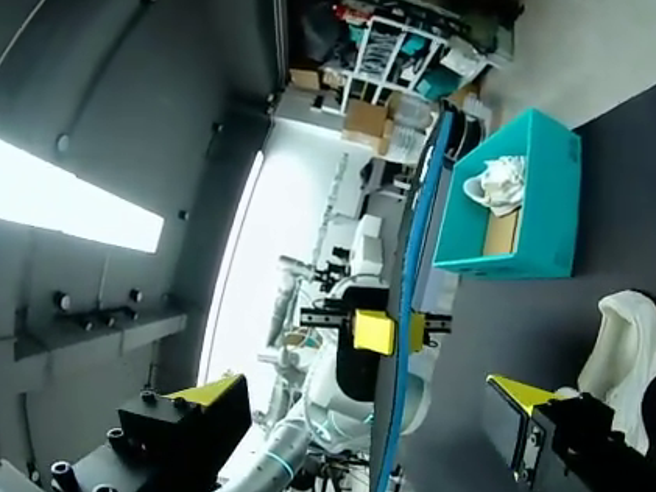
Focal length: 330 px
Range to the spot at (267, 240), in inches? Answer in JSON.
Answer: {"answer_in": 191.8}
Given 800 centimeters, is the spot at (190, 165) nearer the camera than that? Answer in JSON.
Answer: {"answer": true}
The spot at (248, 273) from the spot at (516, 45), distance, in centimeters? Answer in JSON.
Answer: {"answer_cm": 453.7}
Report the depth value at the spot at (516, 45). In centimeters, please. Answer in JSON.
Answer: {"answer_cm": 232.4}
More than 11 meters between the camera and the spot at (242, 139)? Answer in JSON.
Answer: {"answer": false}
